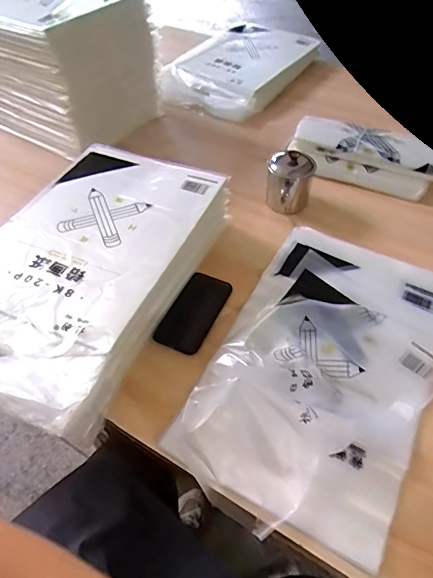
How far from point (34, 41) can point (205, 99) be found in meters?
0.440

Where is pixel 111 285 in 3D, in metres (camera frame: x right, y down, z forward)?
(-0.144, -0.004, 0.579)

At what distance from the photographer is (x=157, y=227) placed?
0.656 m

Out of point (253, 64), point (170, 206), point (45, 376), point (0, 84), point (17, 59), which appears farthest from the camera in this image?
point (253, 64)

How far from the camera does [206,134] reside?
1.069 m

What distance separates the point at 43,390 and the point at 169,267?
0.238 m

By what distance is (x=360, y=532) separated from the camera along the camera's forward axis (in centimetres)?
49.2

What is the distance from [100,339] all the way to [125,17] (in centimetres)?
71.6

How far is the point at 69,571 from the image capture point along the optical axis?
0.295m

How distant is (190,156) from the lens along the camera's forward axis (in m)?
1.052

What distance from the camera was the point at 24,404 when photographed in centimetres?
48.9

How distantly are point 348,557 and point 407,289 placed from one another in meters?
0.431

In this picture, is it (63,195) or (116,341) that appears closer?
(116,341)

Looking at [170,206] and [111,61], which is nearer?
[170,206]

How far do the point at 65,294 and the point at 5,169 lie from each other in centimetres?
62.4

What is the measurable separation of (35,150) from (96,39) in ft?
1.097

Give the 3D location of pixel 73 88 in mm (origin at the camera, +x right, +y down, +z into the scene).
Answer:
(-298, -416, 879)

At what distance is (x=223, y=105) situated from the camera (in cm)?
109.5

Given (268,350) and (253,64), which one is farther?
(253,64)

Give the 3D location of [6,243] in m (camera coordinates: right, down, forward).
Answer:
(-0.312, -0.068, 0.628)

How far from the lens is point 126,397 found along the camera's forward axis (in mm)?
598

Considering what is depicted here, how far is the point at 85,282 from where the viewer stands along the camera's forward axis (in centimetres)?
58.4

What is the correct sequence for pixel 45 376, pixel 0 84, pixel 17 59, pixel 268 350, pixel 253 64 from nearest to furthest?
pixel 45 376 < pixel 268 350 < pixel 17 59 < pixel 0 84 < pixel 253 64
